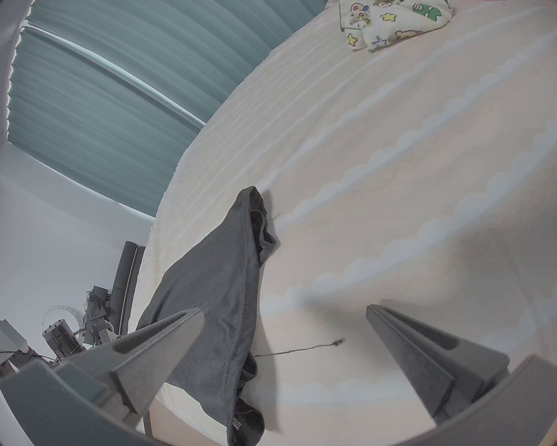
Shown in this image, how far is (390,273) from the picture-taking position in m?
0.100

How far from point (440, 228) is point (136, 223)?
272.4cm

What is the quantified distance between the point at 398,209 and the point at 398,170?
1.32 inches

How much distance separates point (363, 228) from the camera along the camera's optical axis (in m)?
0.124

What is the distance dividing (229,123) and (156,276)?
1.815ft

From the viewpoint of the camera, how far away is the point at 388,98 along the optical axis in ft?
0.475

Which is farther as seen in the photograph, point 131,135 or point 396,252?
point 131,135

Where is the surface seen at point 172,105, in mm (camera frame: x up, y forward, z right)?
(993, 1212, -904)

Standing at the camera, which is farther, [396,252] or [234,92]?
[234,92]

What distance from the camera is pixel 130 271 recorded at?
5.589ft

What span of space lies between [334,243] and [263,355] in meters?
0.116

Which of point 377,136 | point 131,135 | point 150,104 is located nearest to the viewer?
point 377,136

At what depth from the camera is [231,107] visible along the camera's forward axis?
2.312 ft

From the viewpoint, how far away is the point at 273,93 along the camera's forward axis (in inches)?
15.13

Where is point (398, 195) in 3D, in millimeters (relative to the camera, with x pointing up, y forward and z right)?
(20, 113, 87)

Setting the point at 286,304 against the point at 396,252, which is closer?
the point at 396,252

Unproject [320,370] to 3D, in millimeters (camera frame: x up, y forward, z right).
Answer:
(-101, 100, 29)

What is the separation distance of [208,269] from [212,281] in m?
0.023

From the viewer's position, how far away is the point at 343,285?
0.389 feet

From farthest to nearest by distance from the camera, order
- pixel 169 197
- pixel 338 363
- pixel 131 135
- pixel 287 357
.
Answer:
1. pixel 131 135
2. pixel 169 197
3. pixel 287 357
4. pixel 338 363

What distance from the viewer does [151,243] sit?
732mm

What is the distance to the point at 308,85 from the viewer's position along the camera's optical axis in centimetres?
27.7

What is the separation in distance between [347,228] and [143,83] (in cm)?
181.4
